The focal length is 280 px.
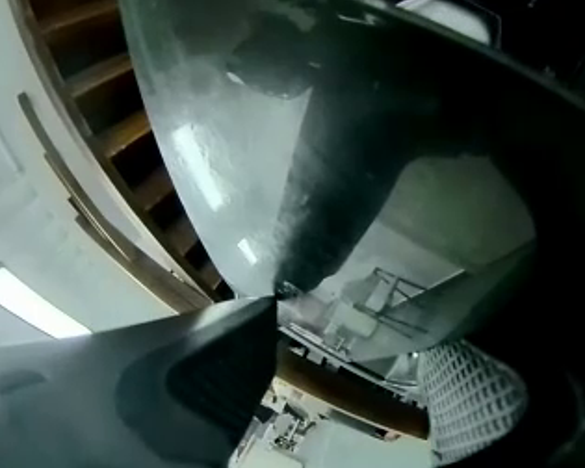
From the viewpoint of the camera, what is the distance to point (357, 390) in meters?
1.447

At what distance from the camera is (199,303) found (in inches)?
63.40

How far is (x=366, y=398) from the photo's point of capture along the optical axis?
143.1cm

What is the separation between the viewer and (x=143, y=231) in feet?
4.310

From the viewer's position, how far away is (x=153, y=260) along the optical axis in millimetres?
1702

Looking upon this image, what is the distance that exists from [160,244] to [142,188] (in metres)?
0.274

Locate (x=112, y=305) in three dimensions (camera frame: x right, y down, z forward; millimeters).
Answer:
(-1899, 806, 2873)

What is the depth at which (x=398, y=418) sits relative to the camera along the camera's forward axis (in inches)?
53.98

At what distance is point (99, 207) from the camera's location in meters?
1.620

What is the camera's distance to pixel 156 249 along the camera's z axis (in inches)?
55.41

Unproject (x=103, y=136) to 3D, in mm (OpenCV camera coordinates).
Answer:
(-848, -381, 1107)

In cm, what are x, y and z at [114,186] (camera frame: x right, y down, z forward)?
(-75.2, -16.6, 111.2)

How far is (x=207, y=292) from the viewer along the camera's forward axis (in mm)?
1567
